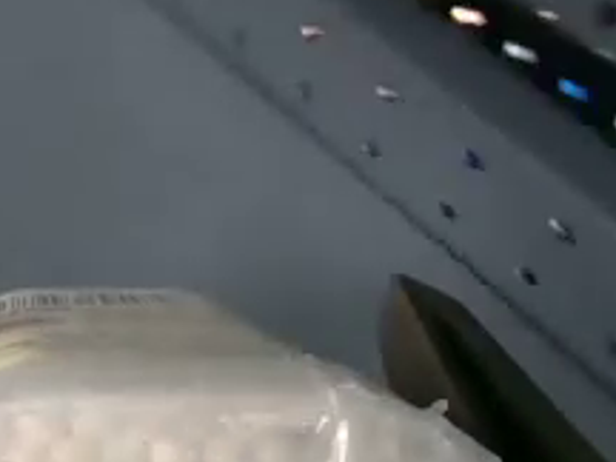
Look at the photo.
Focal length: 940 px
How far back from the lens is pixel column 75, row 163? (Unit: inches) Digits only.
10.1
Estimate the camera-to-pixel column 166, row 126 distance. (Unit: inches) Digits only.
10.4
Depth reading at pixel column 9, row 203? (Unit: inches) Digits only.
9.8
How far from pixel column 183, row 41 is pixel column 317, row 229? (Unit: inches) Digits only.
2.8
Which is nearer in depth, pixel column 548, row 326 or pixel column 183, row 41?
pixel column 548, row 326
